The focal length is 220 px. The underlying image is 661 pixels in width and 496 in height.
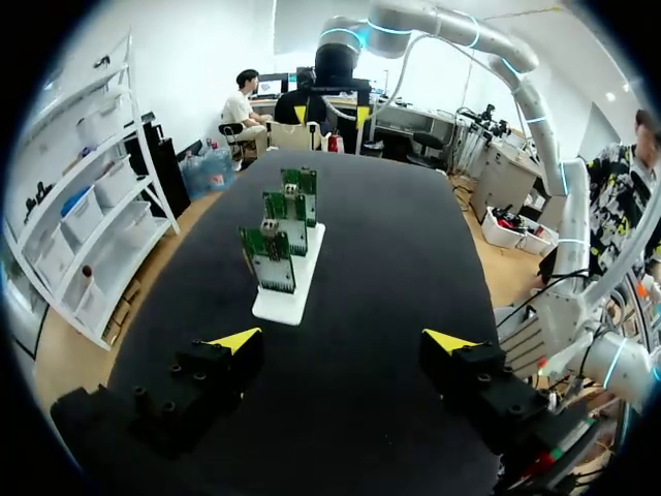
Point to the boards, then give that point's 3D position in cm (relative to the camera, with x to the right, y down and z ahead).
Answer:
(274, 259), at (-8.1, 0.9, 25.7)

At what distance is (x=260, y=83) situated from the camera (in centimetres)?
217.2

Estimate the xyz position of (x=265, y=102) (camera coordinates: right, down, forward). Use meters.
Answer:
(-0.914, -1.833, 2.084)

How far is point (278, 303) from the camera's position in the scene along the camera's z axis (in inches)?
13.05

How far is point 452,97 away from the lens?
2051 millimetres

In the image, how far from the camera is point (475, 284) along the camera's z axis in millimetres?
382

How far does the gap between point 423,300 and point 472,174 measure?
9.306ft

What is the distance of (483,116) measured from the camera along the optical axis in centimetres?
161.0

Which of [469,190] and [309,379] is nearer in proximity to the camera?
[309,379]

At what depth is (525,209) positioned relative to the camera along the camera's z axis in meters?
1.60

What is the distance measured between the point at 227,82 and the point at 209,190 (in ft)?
5.19

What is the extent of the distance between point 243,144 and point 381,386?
2.55m

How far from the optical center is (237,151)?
7.181 feet

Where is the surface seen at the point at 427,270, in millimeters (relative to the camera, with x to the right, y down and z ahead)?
(169, 34, 401)

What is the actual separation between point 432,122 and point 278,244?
9.232ft

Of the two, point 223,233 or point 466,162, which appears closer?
point 223,233

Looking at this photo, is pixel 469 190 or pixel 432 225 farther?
pixel 469 190

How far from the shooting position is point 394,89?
215.3cm
